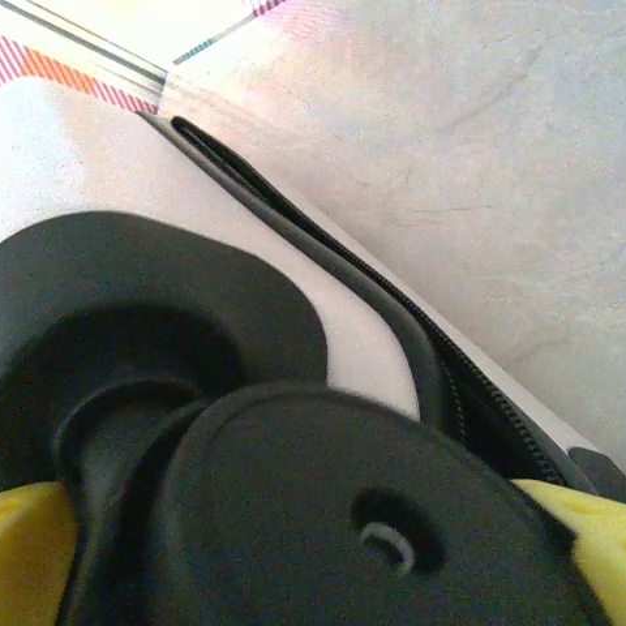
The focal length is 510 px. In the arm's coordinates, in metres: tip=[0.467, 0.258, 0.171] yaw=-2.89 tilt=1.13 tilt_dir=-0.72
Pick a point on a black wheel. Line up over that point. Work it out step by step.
Black wheel: at (374, 522)
Spot straight below the gripper: (615, 512)
Offset right in the picture ≈ 0.028 m, after correcting for the viewing angle (in raw pixels, the point is left of the landing spot)
Offset up in the picture ≈ -0.002 m
Picture right, in the arm's axes = (cos(yaw), sin(yaw)) = (cos(-2.89), sin(-2.89)) = (-0.969, -0.249)
Picture up, in the arm's axes = (-sin(yaw), cos(yaw)) = (0.249, -0.969)
Move = offset right × picture right + offset up × picture up = 0.028 × (-0.969, -0.249) + (-0.002) × (0.249, -0.969) = (-0.028, -0.005) m
Target = tip + move = (0.467, 0.258) + (-0.028, -0.005) = (0.439, 0.253) m
Length of the move = √((-0.028)² + (-0.005)²) = 0.028 m
Lined up already (within 0.02 m)? 0.028 ≥ 0.02, so no
